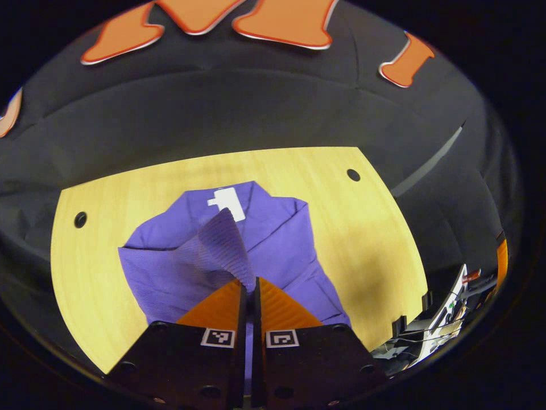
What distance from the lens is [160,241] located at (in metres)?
0.337

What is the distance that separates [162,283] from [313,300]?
310 millimetres

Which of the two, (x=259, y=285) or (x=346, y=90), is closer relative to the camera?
(x=259, y=285)

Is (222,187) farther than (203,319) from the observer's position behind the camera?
Yes

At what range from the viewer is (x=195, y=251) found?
1.032ft

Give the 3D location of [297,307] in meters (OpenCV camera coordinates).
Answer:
(0.018, 0.071, 0.095)

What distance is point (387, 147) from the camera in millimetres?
492

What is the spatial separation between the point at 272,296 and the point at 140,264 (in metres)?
0.334

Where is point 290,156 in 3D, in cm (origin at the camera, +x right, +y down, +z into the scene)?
(5.8, -17.0, 54.3)

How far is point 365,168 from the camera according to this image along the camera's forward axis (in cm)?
58.1

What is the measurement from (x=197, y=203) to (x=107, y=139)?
0.305 metres

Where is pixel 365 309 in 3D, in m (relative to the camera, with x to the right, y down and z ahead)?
(0.263, 0.307, 0.362)

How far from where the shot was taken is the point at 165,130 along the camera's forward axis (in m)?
0.337

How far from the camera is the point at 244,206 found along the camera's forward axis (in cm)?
42.3

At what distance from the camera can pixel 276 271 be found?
1.147 feet

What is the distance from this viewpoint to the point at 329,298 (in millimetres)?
328

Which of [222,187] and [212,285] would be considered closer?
[212,285]

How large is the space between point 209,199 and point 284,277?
26.9 cm

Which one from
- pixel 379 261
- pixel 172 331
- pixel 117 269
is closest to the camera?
pixel 172 331

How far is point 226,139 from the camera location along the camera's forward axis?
1.450 feet

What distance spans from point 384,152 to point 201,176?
0.606 m

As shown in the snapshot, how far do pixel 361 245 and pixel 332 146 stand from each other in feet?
1.167

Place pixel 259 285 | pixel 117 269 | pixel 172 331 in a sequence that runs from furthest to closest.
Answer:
pixel 117 269 → pixel 259 285 → pixel 172 331
